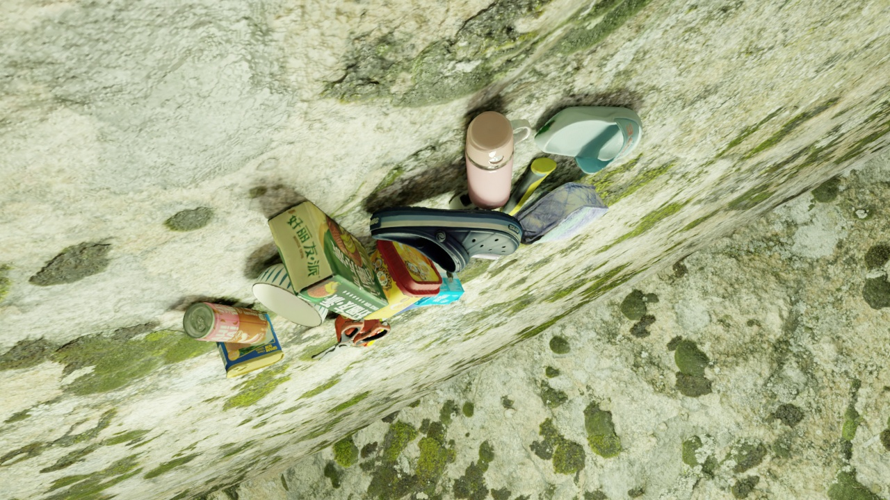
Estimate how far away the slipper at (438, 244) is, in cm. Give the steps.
Edges: (371, 236), (520, 243)
Actual size across the line of sight ≈ 22.6 cm
Size in the image = √((520 − 371)² + (243 − 236)²) = 149 px
Focal length ≈ 640 px
Depth = focal length × actual size / size in the image = 640 × 22.6 / 149 = 97.1 cm
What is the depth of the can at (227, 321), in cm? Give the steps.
Edges: (183, 319), (269, 328)
Actual size across the line of sight ≈ 13.8 cm
Size in the image = √((269 − 183)² + (328 − 319)²) = 86 px
Depth = focal length × actual size / size in the image = 640 × 13.8 / 86 = 102.7 cm
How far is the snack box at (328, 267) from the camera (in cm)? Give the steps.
Edges: (304, 201), (360, 319)
Actual size across the line of sight ≈ 18.7 cm
Size in the image = √((360 − 304)² + (319 − 201)²) = 131 px
Depth = focal length × actual size / size in the image = 640 × 18.7 / 131 = 91.4 cm
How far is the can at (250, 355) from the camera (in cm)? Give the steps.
Edges: (221, 357), (276, 335)
Actual size across the line of sight ≈ 10.3 cm
Size in the image = √((276 − 221)² + (357 − 335)²) = 59 px
Depth = focal length × actual size / size in the image = 640 × 10.3 / 59 = 111.7 cm
